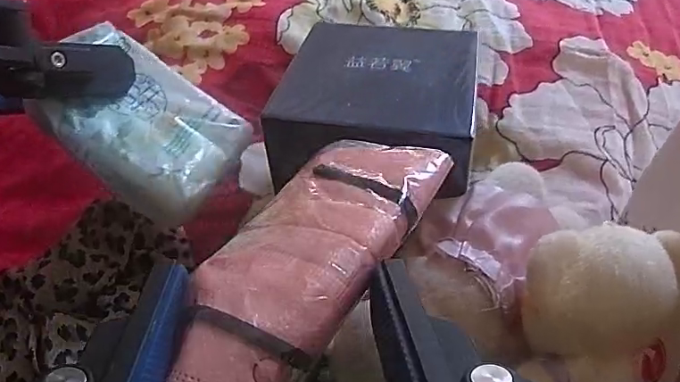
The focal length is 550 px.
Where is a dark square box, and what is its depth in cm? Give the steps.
Position in the image: (376, 102)
Edge pixels: (266, 105), (474, 113)
Span in pixels = sqrt((474 - 266)**2 + (113 - 105)**2) = 208 px
True span ~ 7.1 cm
Distance from the camera = focal length * true span / span in pixels = 550 * 7.1 / 208 = 18.8 cm
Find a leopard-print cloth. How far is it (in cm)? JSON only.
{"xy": [54, 289], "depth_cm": 18.8}
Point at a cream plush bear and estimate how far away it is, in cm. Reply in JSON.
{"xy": [599, 289], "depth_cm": 12.2}
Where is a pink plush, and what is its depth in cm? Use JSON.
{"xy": [492, 227], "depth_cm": 16.1}
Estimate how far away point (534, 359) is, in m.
0.129
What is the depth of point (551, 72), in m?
0.270
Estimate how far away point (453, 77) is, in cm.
19.3
